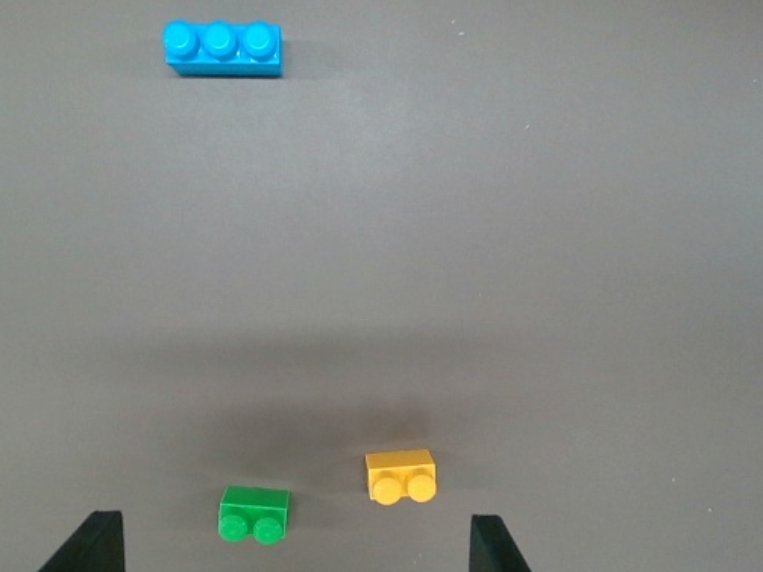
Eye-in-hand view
Someone faces the lens and wants the blue three-stud brick at pixel (x=222, y=47). Starting from the yellow block at pixel (x=402, y=477), which way should they reach, their left or right? Return JSON. -> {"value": "right"}
In top-left-origin pixel coordinates, is the y of the yellow block at pixel (x=402, y=477) minus the y of the blue three-stud brick at pixel (x=222, y=47) negative or positive? Return JSON. -> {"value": "positive"}
If someone viewed this photo upside down, would the yellow block at pixel (x=402, y=477) look lower than the blue three-stud brick at pixel (x=222, y=47) to them? Return JSON. -> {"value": "no"}
Should the operator aim the camera further right or left to frame the blue three-stud brick at pixel (x=222, y=47) in the middle? Return JSON. -> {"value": "left"}
Which way would a fan aimed from the yellow block at pixel (x=402, y=477) at the green two-stud brick at pixel (x=255, y=512) push the air, right or left as seen by the camera? Return JSON. -> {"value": "left"}
If the green two-stud brick at pixel (x=255, y=512) were removed, would the number of items to the right of the gripper, from the camera's view, go down? Return JSON. -> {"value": "no"}
